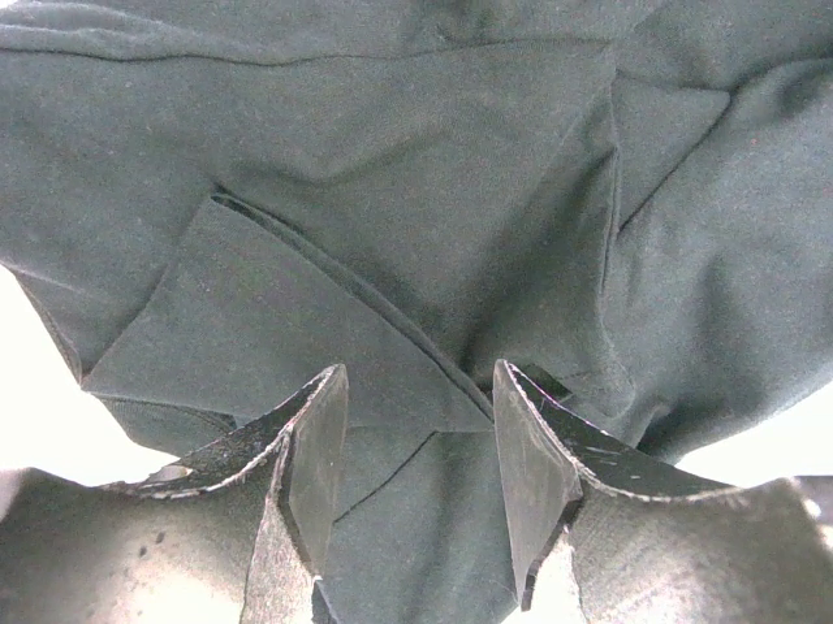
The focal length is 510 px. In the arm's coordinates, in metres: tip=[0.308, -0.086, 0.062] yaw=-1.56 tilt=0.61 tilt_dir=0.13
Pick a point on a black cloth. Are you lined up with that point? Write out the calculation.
Black cloth: at (258, 191)
Going straight down, the gripper lands at: (424, 352)
Gap right in the image ≈ -0.050 m
Gap up in the image ≈ 0.054 m
Image right, in the arm's axes = (cos(yaw), sin(yaw)) = (cos(-1.56), sin(-1.56)) = (0.011, -1.000)
Image up, in the arm's axes = (-sin(yaw), cos(yaw)) = (1.000, 0.011)
Move = gap right × image right + gap up × image up = -0.050 × (0.011, -1.000) + 0.054 × (1.000, 0.011) = (0.053, 0.051) m
Goal = tip + move = (0.308, -0.086) + (0.053, 0.051) = (0.361, -0.035) m
Distance to move = √(0.053² + 0.051²) = 0.074 m
Lined up (within 0.02 m)? 0.074 ≥ 0.02, so no
